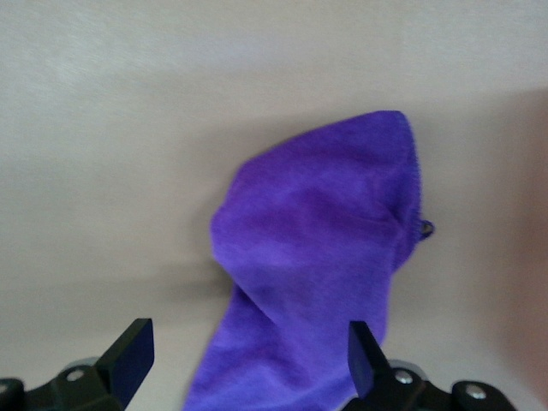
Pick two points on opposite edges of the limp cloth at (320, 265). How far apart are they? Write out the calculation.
Actual size ≈ 10.3 cm
Endpoints: (212, 249), (391, 276)
Size in the image = √((391 − 212)² + (276 − 249)²) = 181 px
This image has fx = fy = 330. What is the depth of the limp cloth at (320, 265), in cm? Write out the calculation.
Depth = focal length × actual size ÷ size in the image = 330 × 10.3 ÷ 181 = 18.8 cm
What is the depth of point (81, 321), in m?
0.22
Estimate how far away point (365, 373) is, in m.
0.12
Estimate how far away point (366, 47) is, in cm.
18.6
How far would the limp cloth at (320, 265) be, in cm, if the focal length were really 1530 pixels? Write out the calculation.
Depth = focal length × actual size ÷ size in the image = 1530 × 10.3 ÷ 181 = 87.1 cm
